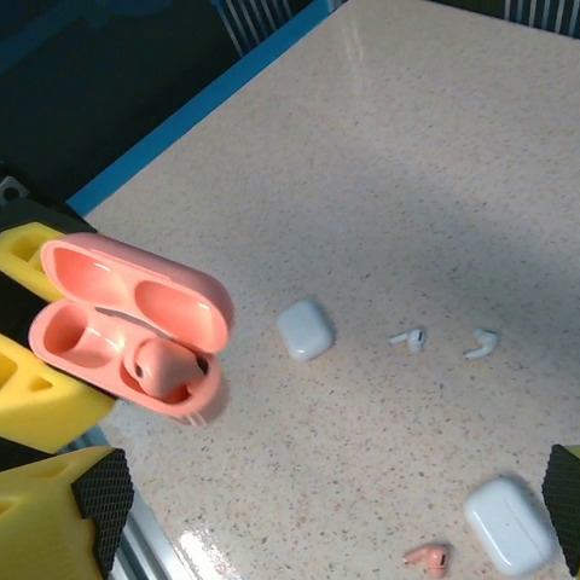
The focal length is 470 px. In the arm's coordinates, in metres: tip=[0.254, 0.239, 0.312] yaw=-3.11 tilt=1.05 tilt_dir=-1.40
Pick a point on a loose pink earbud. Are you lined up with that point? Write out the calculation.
Loose pink earbud: at (428, 558)
Where the gripper would land if lowered vertically: (438, 558)
Offset right in the picture ≈ -0.008 m
Offset up in the picture ≈ 0.000 m
Picture right, in the arm's axes = (cos(yaw), sin(yaw)) = (cos(-3.11), sin(-3.11)) = (-1.000, -0.032)
Picture up, in the arm's axes = (-sin(yaw), cos(yaw)) = (0.032, -1.000)
Move = offset right * picture right + offset up * picture up = -0.008 * (-1.000, -0.032) + 0.000 * (0.032, -1.000) = (0.008, 0.000) m
Target = tip + move = (0.254, 0.239) + (0.008, 0.000) = (0.262, 0.239) m
Distance to move = sqrt(0.008^2 + 0.000^2) = 0.008 m
Lined up (within 0.02 m)? 0.008 < 0.02, so yes
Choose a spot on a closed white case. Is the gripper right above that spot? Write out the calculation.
Closed white case: at (509, 526)
Where the gripper would land if lowered vertically: (438, 558)
Offset right in the picture ≈ 0.051 m
Offset up in the picture ≈ 0.018 m
Picture right, in the arm's axes = (cos(yaw), sin(yaw)) = (cos(-3.11), sin(-3.11)) = (-1.000, -0.032)
Picture up, in the arm's axes = (-sin(yaw), cos(yaw)) = (0.032, -1.000)
Move = offset right * picture right + offset up * picture up = 0.051 * (-1.000, -0.032) + 0.018 * (0.032, -1.000) = (-0.050, -0.020) m
Target = tip + move = (0.254, 0.239) + (-0.050, -0.020) = (0.204, 0.219) m
Distance to move = sqrt((-0.050)^2 + (-0.020)^2) = 0.054 m
Lined up (within 0.02 m)? 0.054 >= 0.02, so no
